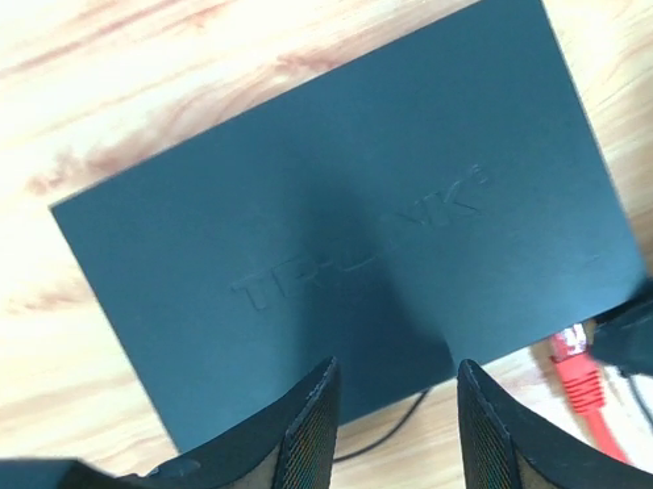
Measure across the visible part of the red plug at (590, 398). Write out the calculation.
Actual size ~ 1.1 cm
Endpoints: (571, 405), (602, 394)
Size in the image = sqrt((602 - 571)**2 + (405 - 394)**2) = 33 px
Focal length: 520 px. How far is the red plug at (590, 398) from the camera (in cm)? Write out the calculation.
Depth = focal length * actual size / size in the image = 520 * 1.1 / 33 = 17.3 cm
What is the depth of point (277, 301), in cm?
15.7
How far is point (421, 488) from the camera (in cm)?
19.2
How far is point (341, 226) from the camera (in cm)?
15.4
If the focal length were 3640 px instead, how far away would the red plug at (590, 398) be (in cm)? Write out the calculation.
Depth = focal length * actual size / size in the image = 3640 * 1.1 / 33 = 121.3 cm
